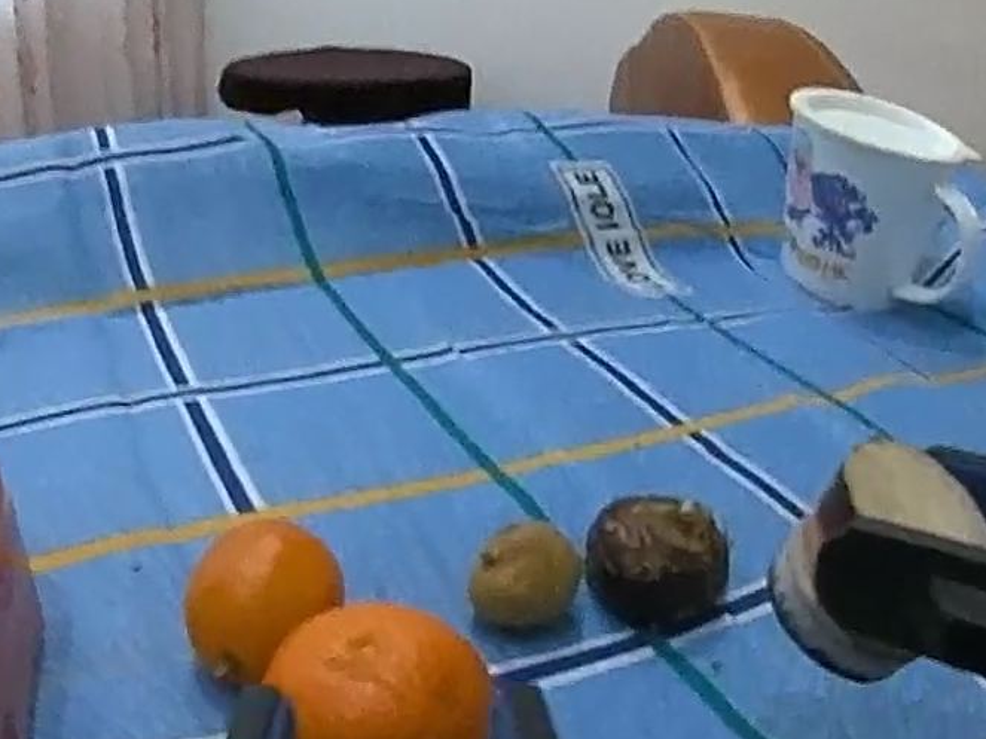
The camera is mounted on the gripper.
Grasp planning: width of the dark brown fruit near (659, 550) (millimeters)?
Width-wise, the dark brown fruit near (659, 550) comes in at 39 mm.
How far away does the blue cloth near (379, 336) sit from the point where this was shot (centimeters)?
In camera coordinates, the blue cloth near (379, 336) has a depth of 36 cm.
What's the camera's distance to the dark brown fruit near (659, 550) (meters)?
The dark brown fruit near (659, 550) lies at roughly 0.22 m from the camera.
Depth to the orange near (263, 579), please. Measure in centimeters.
Looking through the camera, the orange near (263, 579) is about 20 cm away.
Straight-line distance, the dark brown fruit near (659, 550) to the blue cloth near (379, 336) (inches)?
Taking depth into account, the dark brown fruit near (659, 550) and the blue cloth near (379, 336) are 7 in apart.
